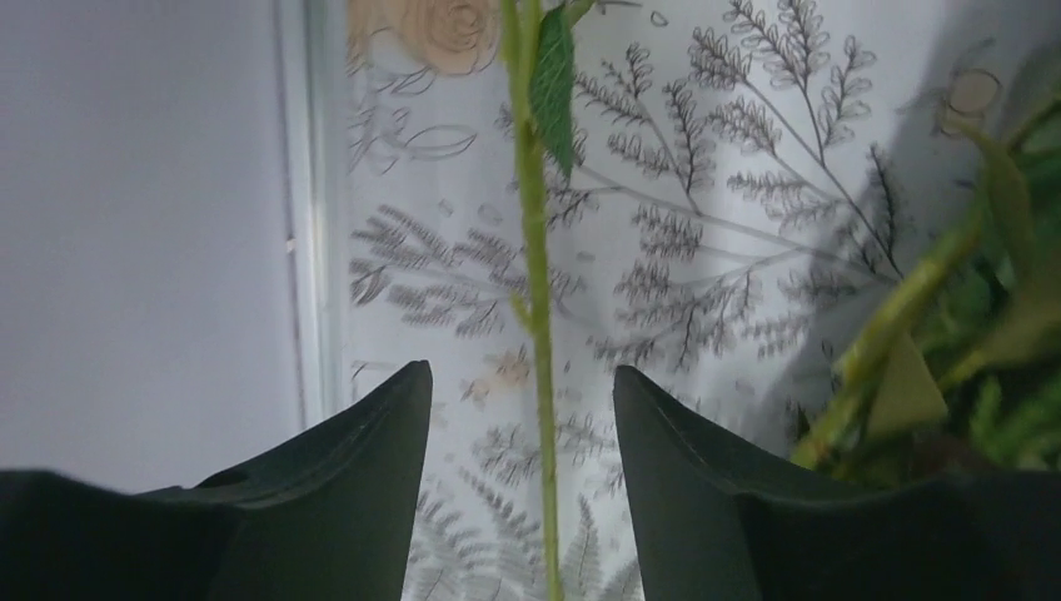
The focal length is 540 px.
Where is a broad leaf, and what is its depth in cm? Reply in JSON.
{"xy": [554, 68], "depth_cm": 12.9}
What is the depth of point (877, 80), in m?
0.114
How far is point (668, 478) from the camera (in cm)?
9.4
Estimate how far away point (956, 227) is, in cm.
12.1
